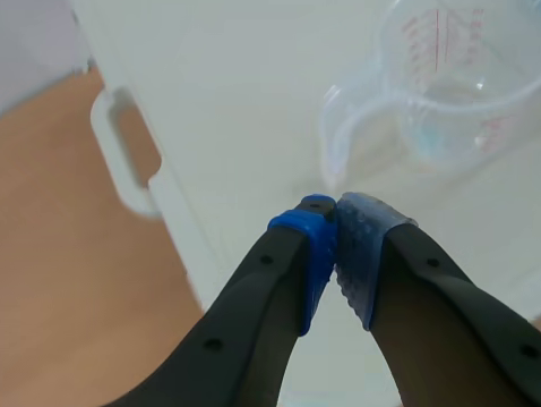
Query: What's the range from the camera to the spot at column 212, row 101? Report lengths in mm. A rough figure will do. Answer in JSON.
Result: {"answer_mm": 364}
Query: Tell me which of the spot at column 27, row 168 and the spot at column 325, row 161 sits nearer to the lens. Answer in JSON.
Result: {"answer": "spot at column 325, row 161"}
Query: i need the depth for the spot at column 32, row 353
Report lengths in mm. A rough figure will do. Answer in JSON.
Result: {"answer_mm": 573}
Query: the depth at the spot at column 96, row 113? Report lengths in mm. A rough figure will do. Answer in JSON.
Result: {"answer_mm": 402}
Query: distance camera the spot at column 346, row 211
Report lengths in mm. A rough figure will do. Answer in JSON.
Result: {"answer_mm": 121}
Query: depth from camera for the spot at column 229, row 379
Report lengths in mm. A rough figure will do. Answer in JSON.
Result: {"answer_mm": 63}
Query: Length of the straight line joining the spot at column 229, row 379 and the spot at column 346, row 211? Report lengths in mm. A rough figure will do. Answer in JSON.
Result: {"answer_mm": 68}
